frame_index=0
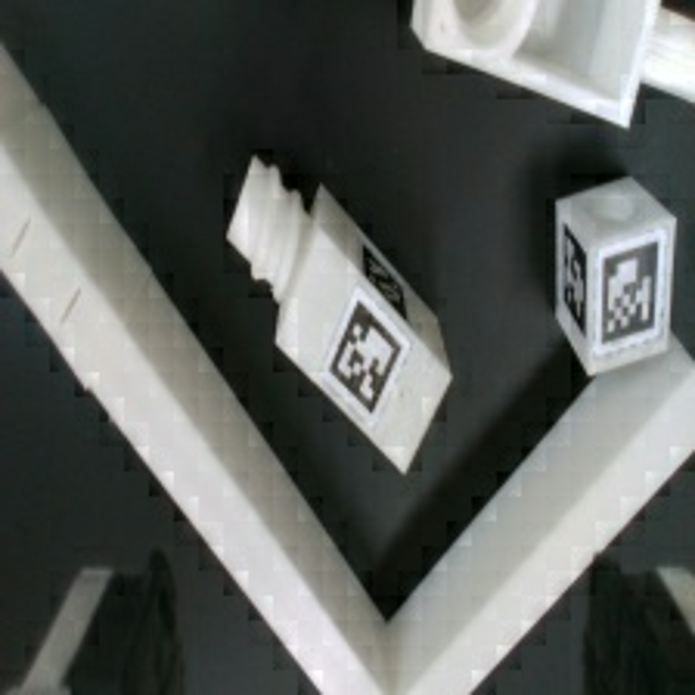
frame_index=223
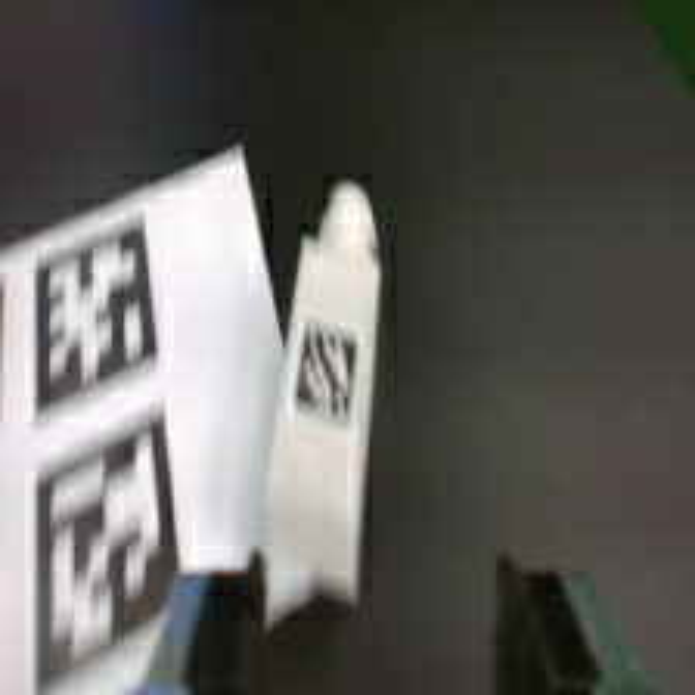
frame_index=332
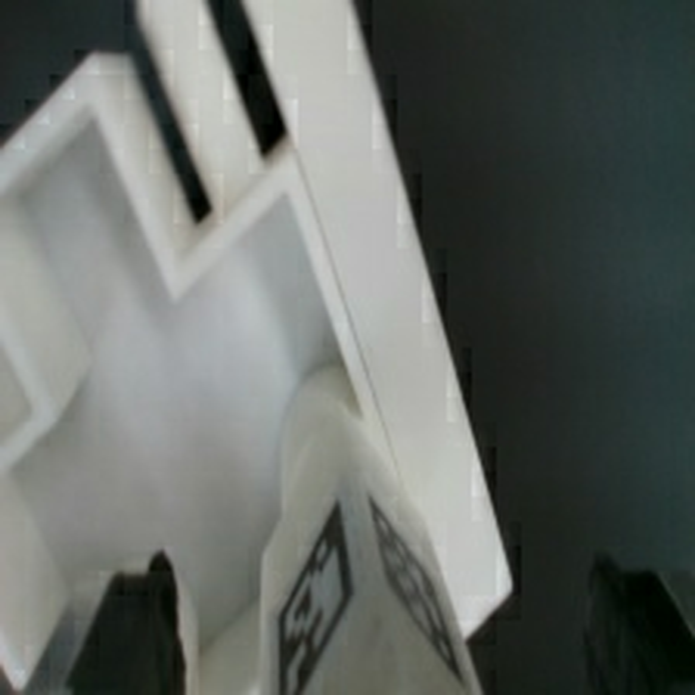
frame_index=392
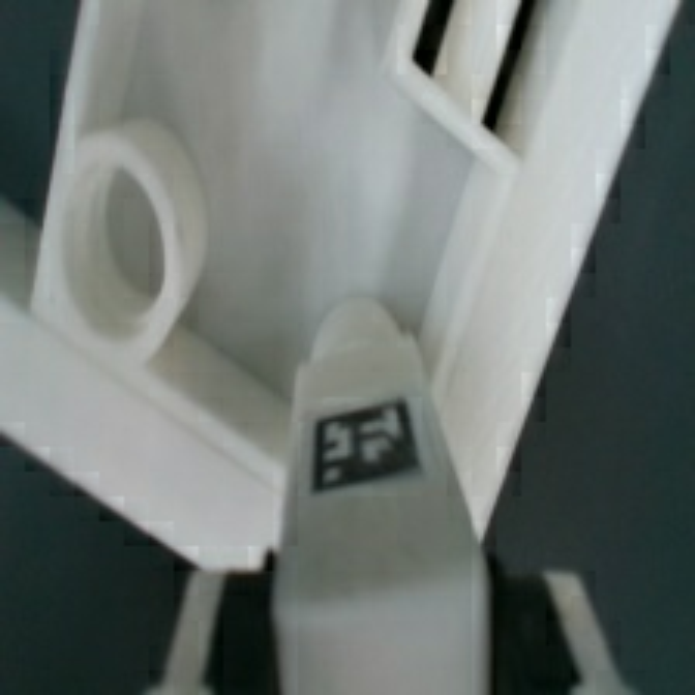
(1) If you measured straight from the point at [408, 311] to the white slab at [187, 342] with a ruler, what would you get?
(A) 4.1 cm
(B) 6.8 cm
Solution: (B)
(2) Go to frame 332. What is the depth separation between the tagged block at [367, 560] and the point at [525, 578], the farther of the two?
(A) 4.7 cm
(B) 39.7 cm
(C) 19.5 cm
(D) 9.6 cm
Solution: (D)
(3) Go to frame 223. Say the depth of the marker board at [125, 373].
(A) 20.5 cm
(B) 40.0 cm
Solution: (A)
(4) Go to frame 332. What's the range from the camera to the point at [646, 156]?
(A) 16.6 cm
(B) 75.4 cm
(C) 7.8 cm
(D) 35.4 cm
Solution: (A)
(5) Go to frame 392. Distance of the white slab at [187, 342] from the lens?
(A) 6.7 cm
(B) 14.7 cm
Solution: (B)
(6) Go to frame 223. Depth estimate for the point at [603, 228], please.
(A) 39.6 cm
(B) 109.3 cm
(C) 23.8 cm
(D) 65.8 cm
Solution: (C)
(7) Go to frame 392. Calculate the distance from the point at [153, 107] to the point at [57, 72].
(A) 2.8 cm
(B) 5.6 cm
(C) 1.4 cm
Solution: (A)
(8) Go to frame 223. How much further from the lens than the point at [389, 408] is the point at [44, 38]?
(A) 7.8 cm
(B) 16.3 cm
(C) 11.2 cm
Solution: (A)
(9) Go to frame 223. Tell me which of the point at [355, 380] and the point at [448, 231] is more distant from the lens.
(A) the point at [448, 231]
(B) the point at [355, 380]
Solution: (A)
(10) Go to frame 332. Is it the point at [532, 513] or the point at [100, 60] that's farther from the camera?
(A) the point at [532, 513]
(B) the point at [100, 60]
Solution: (A)
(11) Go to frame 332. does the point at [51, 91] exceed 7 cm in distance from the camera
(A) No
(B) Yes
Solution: (B)
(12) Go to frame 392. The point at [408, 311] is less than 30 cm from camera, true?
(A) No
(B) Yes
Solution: (B)
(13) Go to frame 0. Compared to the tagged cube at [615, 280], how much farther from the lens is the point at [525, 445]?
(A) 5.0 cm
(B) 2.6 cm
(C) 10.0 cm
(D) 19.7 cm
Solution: (A)
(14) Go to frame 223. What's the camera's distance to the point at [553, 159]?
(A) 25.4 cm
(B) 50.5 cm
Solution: (A)
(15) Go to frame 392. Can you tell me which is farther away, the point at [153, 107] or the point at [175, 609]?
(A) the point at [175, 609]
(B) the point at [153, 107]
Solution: (A)
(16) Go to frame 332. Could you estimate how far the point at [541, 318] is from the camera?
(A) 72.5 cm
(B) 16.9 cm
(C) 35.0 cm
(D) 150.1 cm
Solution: (B)
